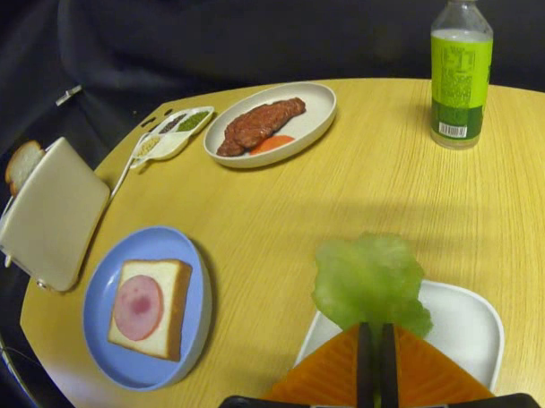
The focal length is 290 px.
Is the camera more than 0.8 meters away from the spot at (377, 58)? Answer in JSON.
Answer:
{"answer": false}
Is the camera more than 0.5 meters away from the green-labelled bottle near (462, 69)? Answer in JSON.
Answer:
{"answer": false}
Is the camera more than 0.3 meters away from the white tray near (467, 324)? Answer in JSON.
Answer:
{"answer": false}
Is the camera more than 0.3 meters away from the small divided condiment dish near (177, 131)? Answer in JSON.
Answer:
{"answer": true}
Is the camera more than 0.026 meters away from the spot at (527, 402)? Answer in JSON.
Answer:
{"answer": true}
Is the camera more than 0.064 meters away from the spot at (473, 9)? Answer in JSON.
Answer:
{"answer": true}
